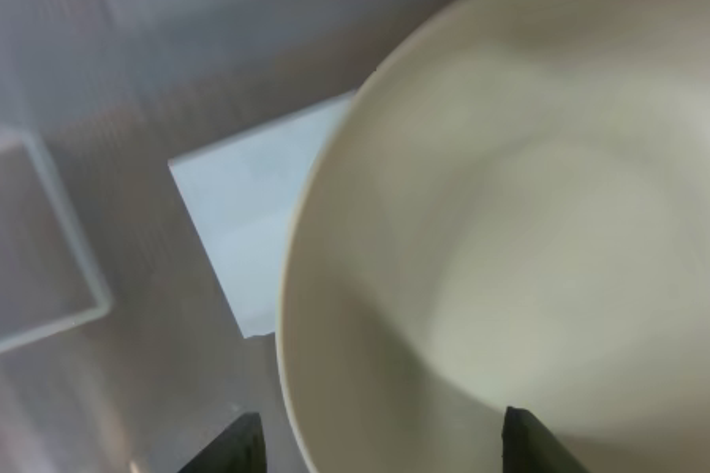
- State the distance between the gripper fingertips and the white bowl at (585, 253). Measure in centimetres. Use a full sentence.
- The Euclidean distance from the gripper fingertips to the white bowl is 13.9 cm.
